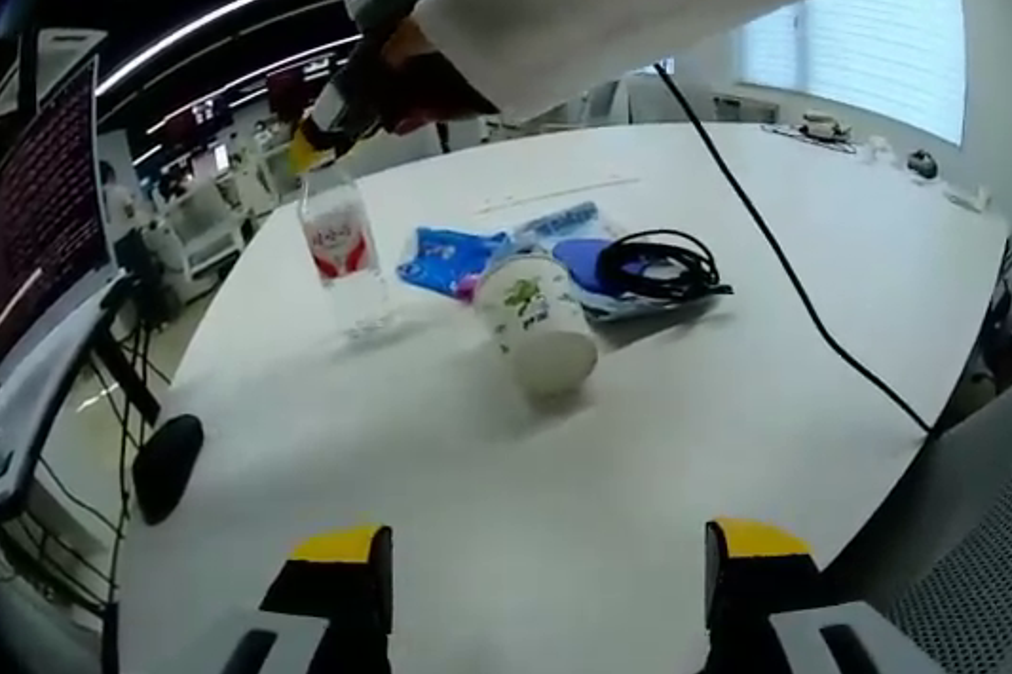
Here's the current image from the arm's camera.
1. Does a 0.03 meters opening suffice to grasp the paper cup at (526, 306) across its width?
Nope.
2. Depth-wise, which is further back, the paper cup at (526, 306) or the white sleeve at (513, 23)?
the paper cup
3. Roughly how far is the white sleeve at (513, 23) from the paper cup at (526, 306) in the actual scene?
Best guess: 0.163 meters.
